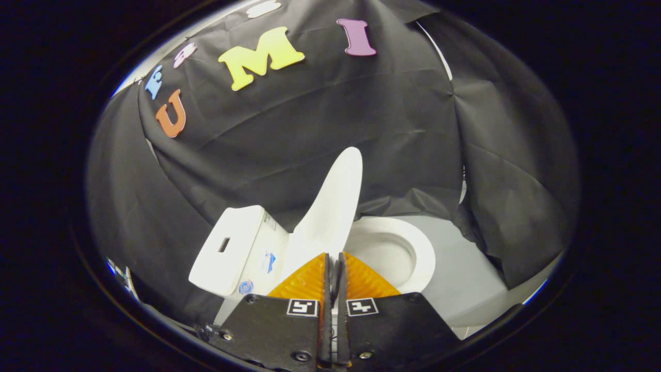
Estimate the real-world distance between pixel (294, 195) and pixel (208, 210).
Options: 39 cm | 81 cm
81 cm
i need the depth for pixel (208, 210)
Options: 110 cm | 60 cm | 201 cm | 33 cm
110 cm
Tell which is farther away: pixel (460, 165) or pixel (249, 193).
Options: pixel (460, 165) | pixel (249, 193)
pixel (249, 193)
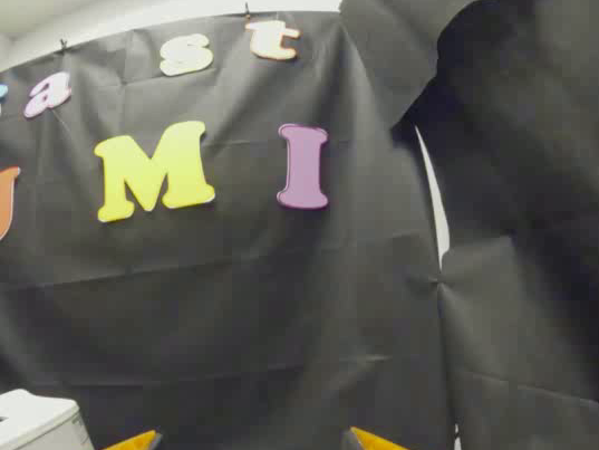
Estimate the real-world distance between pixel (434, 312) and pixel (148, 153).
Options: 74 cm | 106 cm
106 cm
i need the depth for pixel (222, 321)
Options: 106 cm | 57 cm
106 cm
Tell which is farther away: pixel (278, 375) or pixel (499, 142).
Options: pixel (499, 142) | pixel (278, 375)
pixel (278, 375)
